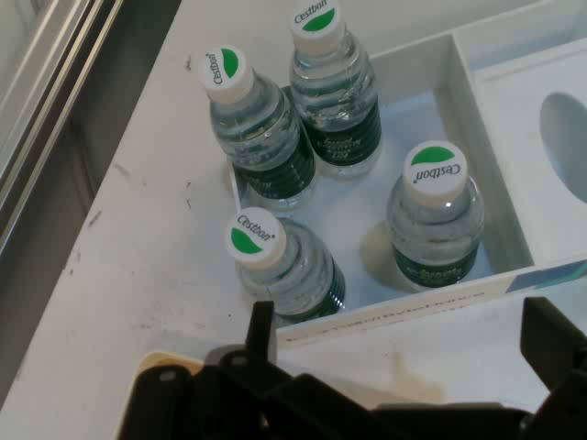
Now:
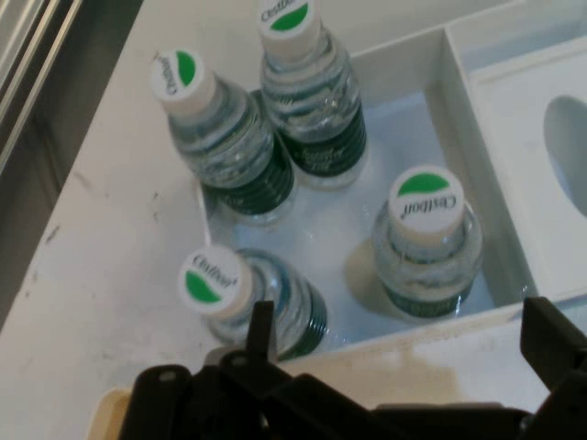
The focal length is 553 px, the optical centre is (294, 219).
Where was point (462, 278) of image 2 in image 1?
[466, 240]
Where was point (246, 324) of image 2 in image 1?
[279, 278]
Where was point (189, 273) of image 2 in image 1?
[234, 229]
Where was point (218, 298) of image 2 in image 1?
[259, 249]
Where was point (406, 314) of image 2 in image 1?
[416, 285]
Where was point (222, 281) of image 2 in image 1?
[262, 236]
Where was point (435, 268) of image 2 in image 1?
[441, 231]
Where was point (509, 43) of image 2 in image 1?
[510, 47]
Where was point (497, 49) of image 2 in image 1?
[499, 53]
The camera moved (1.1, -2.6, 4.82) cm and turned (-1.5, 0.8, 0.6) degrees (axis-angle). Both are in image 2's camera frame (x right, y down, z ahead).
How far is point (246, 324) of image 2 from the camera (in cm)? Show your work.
Same point in image 1: (279, 278)
Lens distortion: small
Corrected for the turn = (279, 278) rotated by (1.5, -0.8, -0.6) degrees = (272, 264)
Parallax in y = 264 − 324 = -60 px
Pixels from centre = 264 − 219 = 45 px
Depth = (focal length × move down − pixels from centre × move ahead) / parallax = (553 × (-2.6) − 45 × 4.82) / (-60) = (-1437.8 − 216.9) / (-60) = -1654.7 / (-60) = 27.6 cm
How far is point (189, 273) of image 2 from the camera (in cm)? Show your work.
Same point in image 1: (234, 229)
Lens distortion: small
Corrected for the turn = (234, 229) rotated by (1.5, -0.8, -0.6) degrees = (226, 215)
Parallax in y = 215 − 273 = -58 px
Pixels from centre = 215 − 219 = -4 px
Depth = (focal length × move down − pixels from centre × move ahead) / parallax = (553 × (-2.6) − (-4) × 4.82) / (-58) = (-1437.8 − (-19.28)) / (-58) = -1418.52 / (-58) = 24.5 cm
